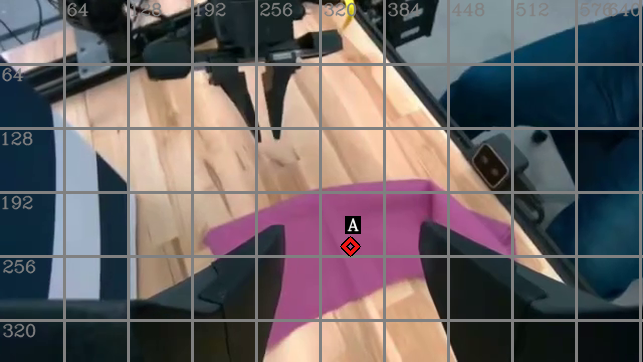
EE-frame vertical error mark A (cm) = down by 13.5
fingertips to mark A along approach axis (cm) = 22.4
